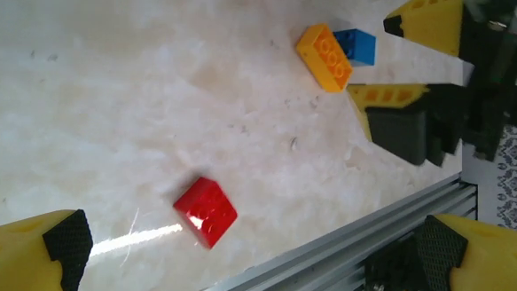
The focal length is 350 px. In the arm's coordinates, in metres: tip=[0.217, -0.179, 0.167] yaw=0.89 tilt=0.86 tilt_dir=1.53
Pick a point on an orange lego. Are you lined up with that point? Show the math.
Orange lego: pixel (317, 48)
Going straight down, the gripper lands at: (77, 161)
Offset right in the image ≈ 0.199 m
Offset up in the image ≈ 0.088 m
Image right, in the arm's axes = (cos(yaw), sin(yaw)) = (cos(0.89), sin(0.89)) = (0.629, 0.777)
Image up, in the arm's axes = (-sin(yaw), cos(yaw)) = (-0.777, 0.629)
Move = offset right · image right + offset up · image up = 0.199 · (0.629, 0.777) + 0.088 · (-0.777, 0.629) = (0.057, 0.210) m
Goal = tip + move = (0.217, -0.179) + (0.057, 0.210) = (0.274, 0.031) m
Length of the move = √(0.057² + 0.210²) = 0.218 m
Lined up (within 0.02 m)? 0.218 ≥ 0.02, so no
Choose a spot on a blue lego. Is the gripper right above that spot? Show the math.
Blue lego: pixel (357, 43)
Going straight down, the gripper lands at: (77, 161)
Offset right in the image ≈ 0.248 m
Offset up in the image ≈ 0.097 m
Image right, in the arm's axes = (cos(yaw), sin(yaw)) = (cos(0.89), sin(0.89)) = (0.629, 0.777)
Image up, in the arm's axes = (-sin(yaw), cos(yaw)) = (-0.777, 0.629)
Move = offset right · image right + offset up · image up = 0.248 · (0.629, 0.777) + 0.097 · (-0.777, 0.629) = (0.081, 0.254) m
Goal = tip + move = (0.217, -0.179) + (0.081, 0.254) = (0.298, 0.075) m
Length of the move = √(0.081² + 0.254²) = 0.267 m
Lined up (within 0.02 m)? 0.267 ≥ 0.02, so no
